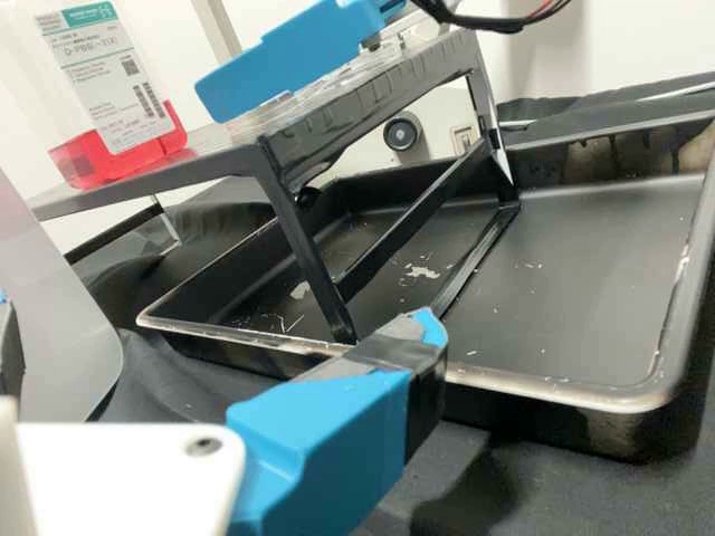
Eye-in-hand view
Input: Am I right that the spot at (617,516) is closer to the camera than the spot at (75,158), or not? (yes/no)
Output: yes
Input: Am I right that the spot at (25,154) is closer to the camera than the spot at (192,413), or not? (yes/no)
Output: no
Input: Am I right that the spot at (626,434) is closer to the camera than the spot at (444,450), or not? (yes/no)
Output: yes
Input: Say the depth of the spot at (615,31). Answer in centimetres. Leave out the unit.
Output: 60.9
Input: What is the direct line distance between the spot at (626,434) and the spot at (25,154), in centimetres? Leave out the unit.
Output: 105.0
